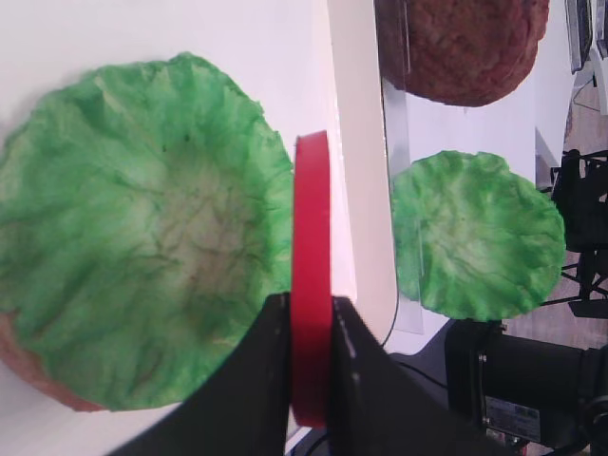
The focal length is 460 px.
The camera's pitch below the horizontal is 38°.
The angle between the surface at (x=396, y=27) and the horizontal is 81°.
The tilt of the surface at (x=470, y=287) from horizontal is 82°.
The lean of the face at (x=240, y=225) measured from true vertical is 88°.
